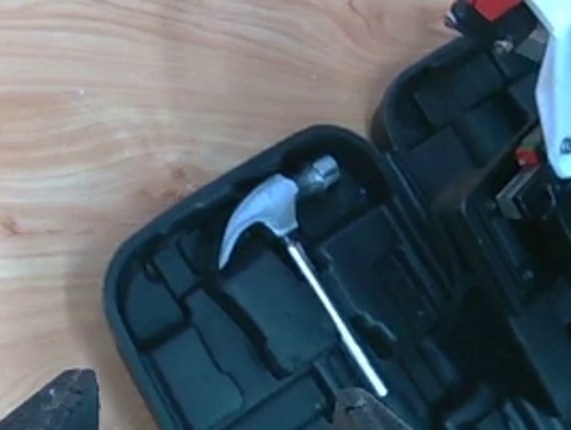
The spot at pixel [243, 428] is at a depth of 334 mm.
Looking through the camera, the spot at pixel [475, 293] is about 341 mm away.
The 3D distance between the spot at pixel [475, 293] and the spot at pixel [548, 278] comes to 44 mm.
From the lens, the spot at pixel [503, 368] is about 355 mm away.
